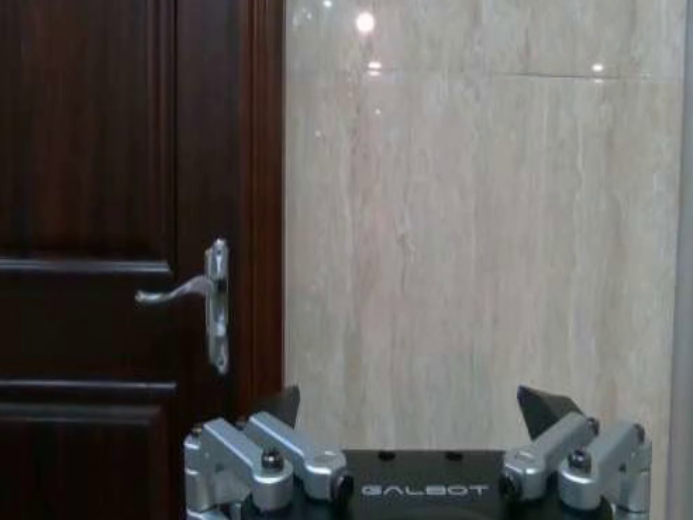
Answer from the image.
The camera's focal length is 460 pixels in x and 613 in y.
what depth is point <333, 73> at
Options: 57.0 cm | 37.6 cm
57.0 cm
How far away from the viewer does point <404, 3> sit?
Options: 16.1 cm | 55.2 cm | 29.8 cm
55.2 cm
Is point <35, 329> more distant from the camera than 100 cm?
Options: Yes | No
No
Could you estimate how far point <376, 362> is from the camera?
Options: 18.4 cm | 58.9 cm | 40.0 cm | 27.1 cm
58.9 cm
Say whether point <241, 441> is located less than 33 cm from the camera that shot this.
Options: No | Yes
Yes
